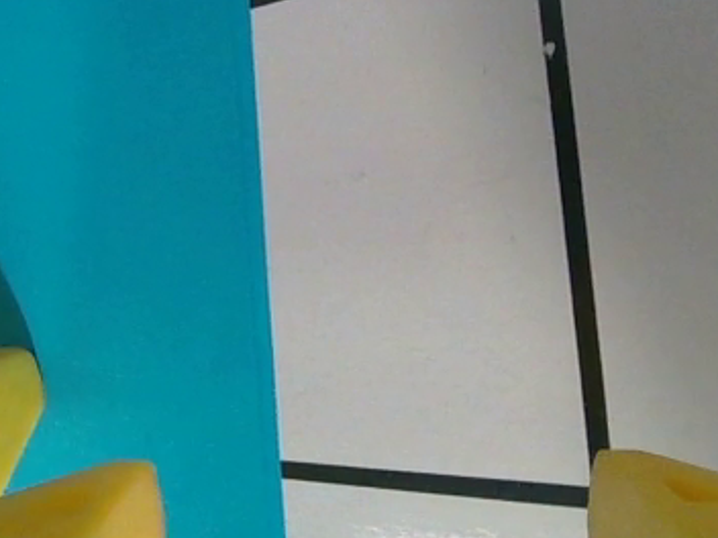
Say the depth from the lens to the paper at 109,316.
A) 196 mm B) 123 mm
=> A) 196 mm
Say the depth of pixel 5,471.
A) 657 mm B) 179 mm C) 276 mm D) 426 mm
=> B) 179 mm
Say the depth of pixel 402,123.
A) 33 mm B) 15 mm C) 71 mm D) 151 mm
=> D) 151 mm
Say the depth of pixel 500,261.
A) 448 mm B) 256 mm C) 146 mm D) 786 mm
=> C) 146 mm
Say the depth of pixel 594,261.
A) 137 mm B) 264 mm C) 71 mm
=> A) 137 mm
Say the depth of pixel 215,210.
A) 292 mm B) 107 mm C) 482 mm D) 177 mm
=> D) 177 mm
